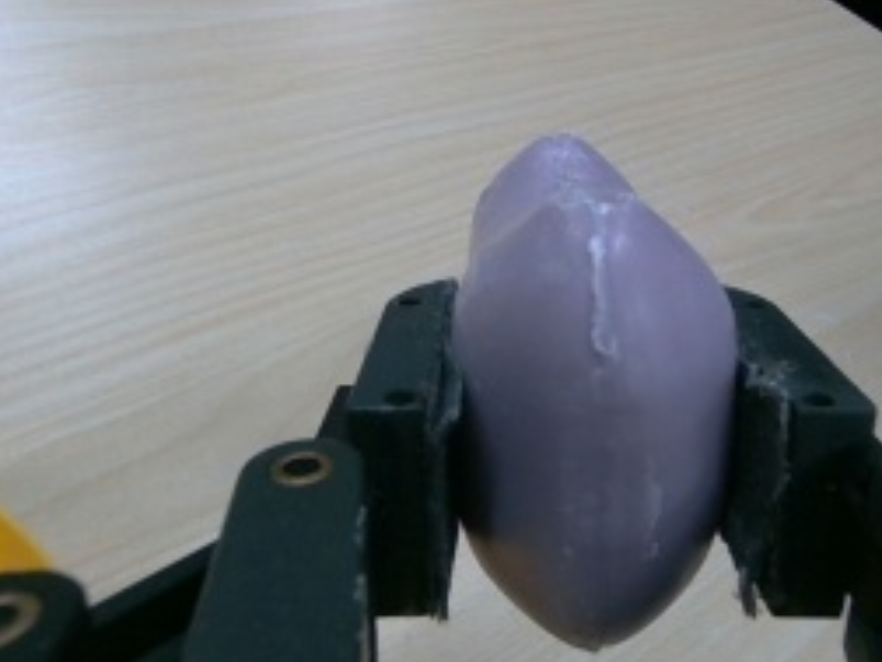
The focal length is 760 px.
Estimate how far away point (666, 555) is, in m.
0.08
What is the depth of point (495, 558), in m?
0.08
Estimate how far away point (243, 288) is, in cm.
27.2
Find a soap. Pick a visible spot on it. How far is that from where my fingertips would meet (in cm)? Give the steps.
Where the fingertips would meet: at (579, 341), depth ≈ 11.4 cm
Soap: at (593, 320), depth ≈ 7.4 cm
Forward = object depth - fingertip depth = 7.4 - 11.4 = -4.0 cm
Right of the fingertips ≈ -0.2 cm
Down from the fingertips ≈ -0.5 cm
Total distance = √(forward² + right² + down²) = √((-4.0)² + (-0.2)² + (-0.5)²) = 4.0 cm
